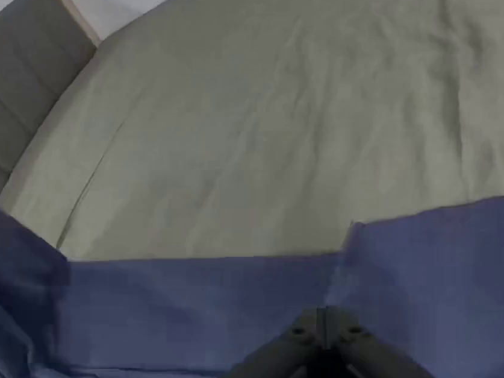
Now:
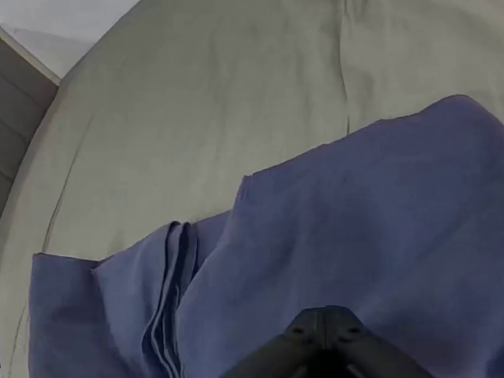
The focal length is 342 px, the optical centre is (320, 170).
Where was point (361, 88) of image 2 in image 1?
[481, 154]
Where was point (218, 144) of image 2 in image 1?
[310, 171]
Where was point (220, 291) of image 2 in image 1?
hidden
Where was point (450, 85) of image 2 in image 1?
out of view
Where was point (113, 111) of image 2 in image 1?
[168, 94]
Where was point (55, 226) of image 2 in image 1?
[84, 202]
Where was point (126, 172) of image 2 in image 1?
[185, 168]
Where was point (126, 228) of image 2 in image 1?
[182, 234]
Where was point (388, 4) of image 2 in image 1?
[502, 68]
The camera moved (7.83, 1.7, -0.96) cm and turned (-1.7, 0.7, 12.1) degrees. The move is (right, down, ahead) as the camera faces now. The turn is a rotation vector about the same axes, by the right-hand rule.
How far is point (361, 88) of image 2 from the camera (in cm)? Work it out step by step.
Match in image 1: (481, 154)
Lens distortion: too large to triangulate
Estimated depth ≈ 24.7 cm
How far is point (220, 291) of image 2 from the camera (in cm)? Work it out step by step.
Match in image 1: hidden, so can't triangulate
Estimated depth ≈ 17.4 cm
